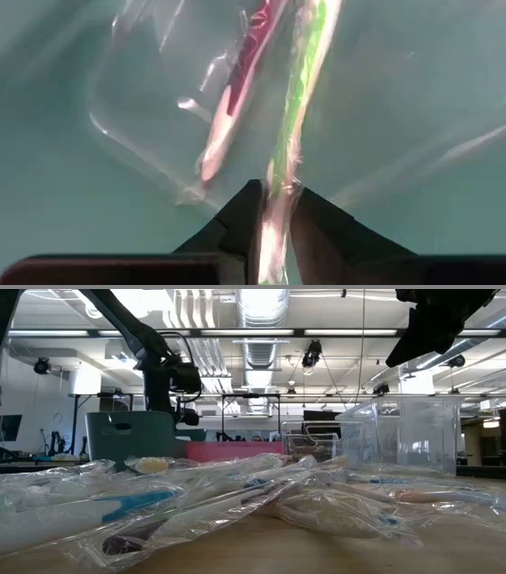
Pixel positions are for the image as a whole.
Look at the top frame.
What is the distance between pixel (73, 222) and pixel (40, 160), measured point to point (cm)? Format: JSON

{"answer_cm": 3.8}

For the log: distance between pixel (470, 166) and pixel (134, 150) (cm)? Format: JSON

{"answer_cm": 17.1}

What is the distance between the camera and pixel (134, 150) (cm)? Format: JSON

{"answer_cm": 16.0}

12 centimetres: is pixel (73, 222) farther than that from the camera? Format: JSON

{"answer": true}

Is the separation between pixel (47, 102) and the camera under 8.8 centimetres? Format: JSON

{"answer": false}

